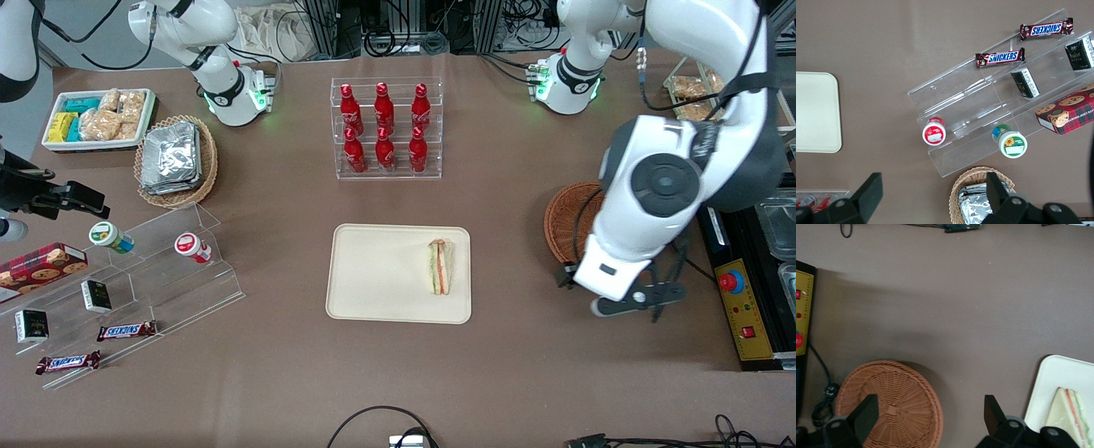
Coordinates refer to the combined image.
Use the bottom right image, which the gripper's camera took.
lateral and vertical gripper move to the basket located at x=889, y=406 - left: 14 cm and down: 19 cm
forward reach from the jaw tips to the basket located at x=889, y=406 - 31 cm
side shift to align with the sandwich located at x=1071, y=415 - right: 30 cm
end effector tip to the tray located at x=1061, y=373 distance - 40 cm
